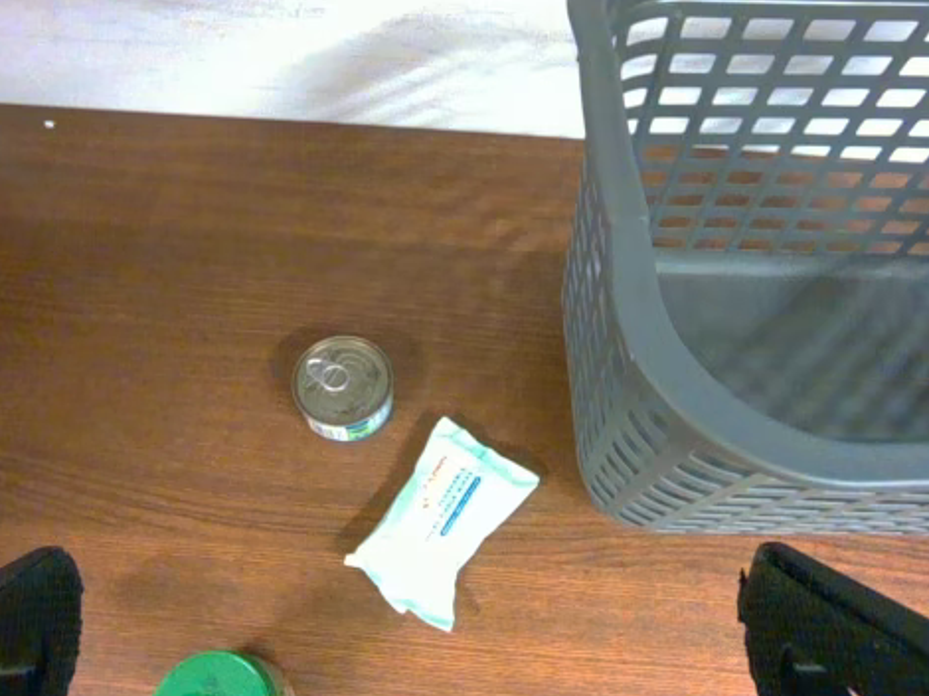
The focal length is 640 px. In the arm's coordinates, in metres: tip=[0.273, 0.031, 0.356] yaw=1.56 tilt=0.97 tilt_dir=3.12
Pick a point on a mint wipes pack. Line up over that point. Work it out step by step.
Mint wipes pack: pixel (465, 491)
Spot straight below the gripper: (422, 683)
Offset right in the picture ≈ 0.028 m
Offset up in the picture ≈ 0.120 m
Picture right, in the arm's axes = (cos(yaw), sin(yaw)) = (cos(1.56), sin(1.56)) = (0.011, 1.000)
Picture up, in the arm's axes = (-sin(yaw), cos(yaw)) = (-1.000, 0.011)
Move = offset right * picture right + offset up * picture up = 0.028 * (0.011, 1.000) + 0.120 * (-1.000, 0.011) = (-0.120, 0.029) m
Target = tip + move = (0.273, 0.031) + (-0.120, 0.029) = (0.153, 0.060) m
Distance to move = sqrt((-0.120)^2 + 0.029^2) = 0.123 m
Lined up to begin with (within 0.02 m)? 0.123 >= 0.02, so no
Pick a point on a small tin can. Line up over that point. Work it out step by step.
Small tin can: pixel (342, 380)
Spot straight below the gripper: (422, 683)
Offset right in the picture ≈ -0.064 m
Offset up in the picture ≈ 0.202 m
Picture right, in the arm's axes = (cos(yaw), sin(yaw)) = (cos(1.56), sin(1.56)) = (0.011, 1.000)
Picture up, in the arm's axes = (-sin(yaw), cos(yaw)) = (-1.000, 0.011)
Move = offset right * picture right + offset up * picture up = -0.064 * (0.011, 1.000) + 0.202 * (-1.000, 0.011) = (-0.203, -0.062) m
Target = tip + move = (0.273, 0.031) + (-0.203, -0.062) = (0.070, -0.031) m
Distance to move = sqrt((-0.203)^2 + (-0.062)^2) = 0.212 m
Lined up to begin with (within 0.02 m)? 0.212 >= 0.02, so no
